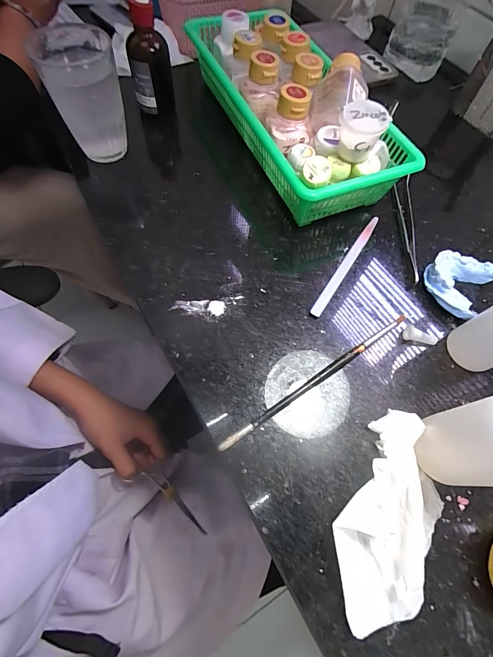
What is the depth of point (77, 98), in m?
0.281
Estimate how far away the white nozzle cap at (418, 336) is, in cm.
26.7
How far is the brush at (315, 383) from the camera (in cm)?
24.9
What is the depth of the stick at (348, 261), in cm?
29.9
